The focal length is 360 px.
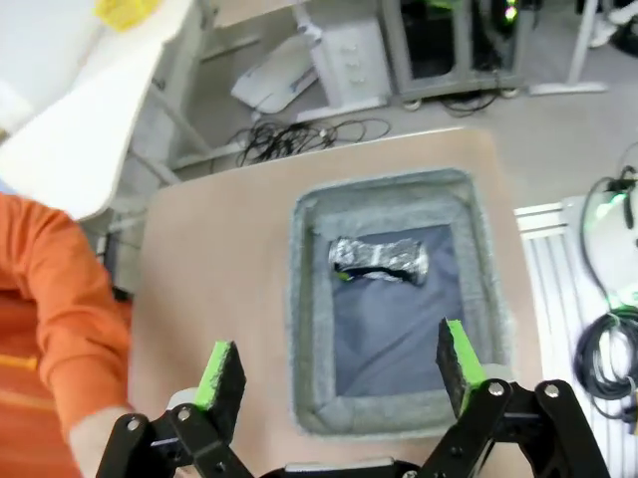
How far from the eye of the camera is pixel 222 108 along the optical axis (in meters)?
2.046

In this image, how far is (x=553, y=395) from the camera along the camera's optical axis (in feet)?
0.268

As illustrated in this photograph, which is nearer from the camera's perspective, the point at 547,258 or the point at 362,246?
the point at 362,246

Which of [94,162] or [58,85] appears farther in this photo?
[58,85]

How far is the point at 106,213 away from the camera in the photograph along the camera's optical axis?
1.906 meters

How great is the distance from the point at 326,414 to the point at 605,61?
222.2 cm

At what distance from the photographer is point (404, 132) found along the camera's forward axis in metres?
1.587

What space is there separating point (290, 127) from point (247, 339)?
1526 mm

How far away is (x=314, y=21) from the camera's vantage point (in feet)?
4.499

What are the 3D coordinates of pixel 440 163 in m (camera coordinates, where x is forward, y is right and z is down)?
(0.494, 0.173, -0.117)

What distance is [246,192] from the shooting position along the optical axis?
57.0 centimetres

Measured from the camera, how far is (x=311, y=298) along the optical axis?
0.451 meters

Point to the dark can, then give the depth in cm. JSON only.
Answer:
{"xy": [379, 261], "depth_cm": 42.2}

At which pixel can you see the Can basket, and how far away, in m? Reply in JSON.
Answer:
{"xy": [310, 300], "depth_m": 0.446}

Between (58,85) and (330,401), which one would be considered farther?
(58,85)

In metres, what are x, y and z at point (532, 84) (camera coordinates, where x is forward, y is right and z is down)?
(1.438, 1.045, -0.788)

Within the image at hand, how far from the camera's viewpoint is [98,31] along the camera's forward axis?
4.709 feet

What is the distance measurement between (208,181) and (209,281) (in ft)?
0.608

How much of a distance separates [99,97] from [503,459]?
127.4cm
